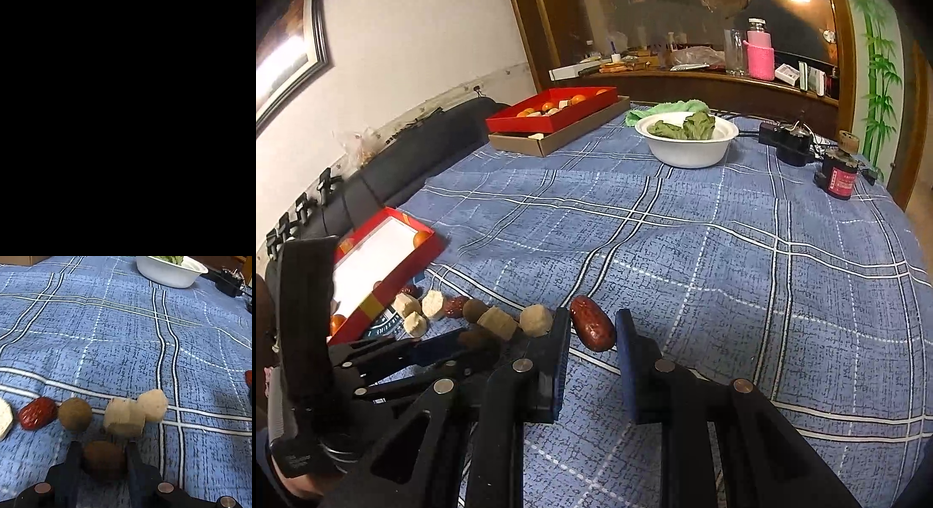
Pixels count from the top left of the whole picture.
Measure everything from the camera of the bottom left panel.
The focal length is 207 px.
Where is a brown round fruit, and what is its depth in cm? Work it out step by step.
Position in the image: (75, 414)
Edge pixels: (59, 407), (90, 422)
Apparent size = sqrt((90 - 59)^2 + (422 - 407)^2) = 34 px
Real size: about 2.2 cm
Depth = focal length * real size / apparent size = 207 * 2.2 / 34 = 13.4 cm
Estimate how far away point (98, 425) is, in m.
0.14
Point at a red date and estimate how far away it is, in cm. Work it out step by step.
Position in the image: (37, 417)
Edge pixels: (30, 402), (45, 426)
Apparent size = sqrt((45 - 30)^2 + (426 - 402)^2) = 28 px
Real size: about 1.8 cm
Depth = focal length * real size / apparent size = 207 * 1.8 / 28 = 13.3 cm
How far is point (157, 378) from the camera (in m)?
0.17
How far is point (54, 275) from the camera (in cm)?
28.5
